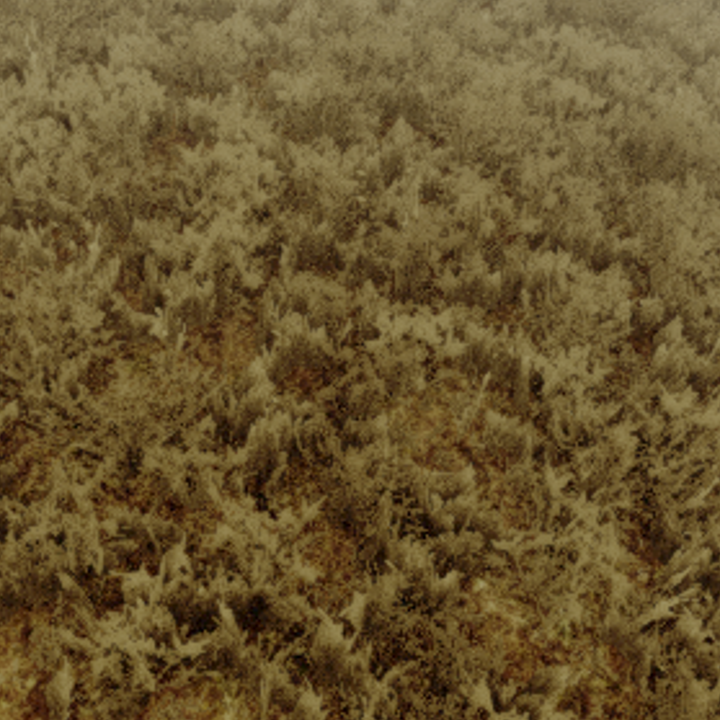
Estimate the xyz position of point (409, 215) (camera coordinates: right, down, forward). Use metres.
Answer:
(0.32, -0.97, 5.36)

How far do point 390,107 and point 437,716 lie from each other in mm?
4416

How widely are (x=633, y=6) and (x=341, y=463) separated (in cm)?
610

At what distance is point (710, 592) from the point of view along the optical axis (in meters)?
4.22

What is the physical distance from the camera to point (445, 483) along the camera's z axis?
4.17 metres

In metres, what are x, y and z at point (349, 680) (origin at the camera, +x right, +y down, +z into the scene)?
(-0.04, 1.19, 3.57)

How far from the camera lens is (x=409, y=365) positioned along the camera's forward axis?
4.21 metres

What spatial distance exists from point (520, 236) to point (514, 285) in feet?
1.36

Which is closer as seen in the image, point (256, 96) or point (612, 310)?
point (612, 310)

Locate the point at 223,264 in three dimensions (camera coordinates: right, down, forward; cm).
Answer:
(-79, -58, 475)

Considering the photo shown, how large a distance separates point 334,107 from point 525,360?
2.55 metres

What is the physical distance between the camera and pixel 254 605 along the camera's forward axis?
3755 millimetres

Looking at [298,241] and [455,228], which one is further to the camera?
[455,228]

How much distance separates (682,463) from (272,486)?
194cm

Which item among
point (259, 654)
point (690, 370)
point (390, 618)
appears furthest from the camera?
point (690, 370)

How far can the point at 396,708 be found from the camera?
12.1ft

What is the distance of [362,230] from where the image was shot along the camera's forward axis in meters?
5.12

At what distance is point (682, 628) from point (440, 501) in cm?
113

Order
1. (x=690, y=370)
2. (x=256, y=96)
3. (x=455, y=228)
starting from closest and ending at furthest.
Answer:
(x=690, y=370) → (x=455, y=228) → (x=256, y=96)

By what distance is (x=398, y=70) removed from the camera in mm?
6409

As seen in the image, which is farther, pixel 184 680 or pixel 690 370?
pixel 690 370

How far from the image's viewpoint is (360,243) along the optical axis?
5029 mm

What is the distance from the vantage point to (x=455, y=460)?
448 centimetres
